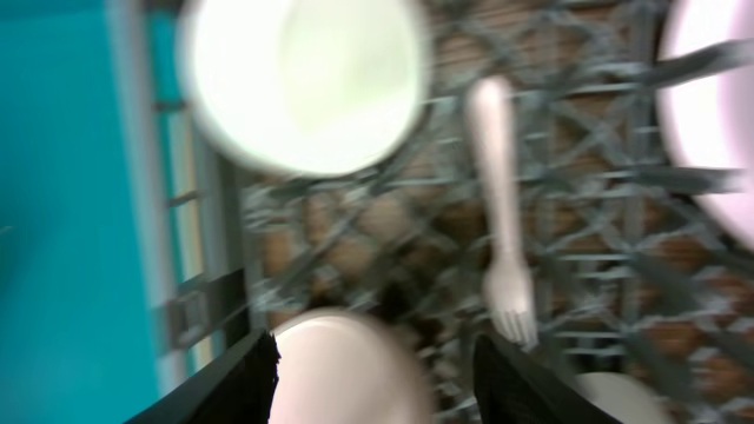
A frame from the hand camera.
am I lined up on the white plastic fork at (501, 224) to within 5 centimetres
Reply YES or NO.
NO
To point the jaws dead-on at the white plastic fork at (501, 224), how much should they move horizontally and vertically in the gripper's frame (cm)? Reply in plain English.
The alignment correction needed for the white plastic fork at (501, 224) in the gripper's frame is 8.2 centimetres right and 4.0 centimetres down.
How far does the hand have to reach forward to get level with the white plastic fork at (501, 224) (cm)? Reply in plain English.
The white plastic fork at (501, 224) is 15.1 centimetres ahead.
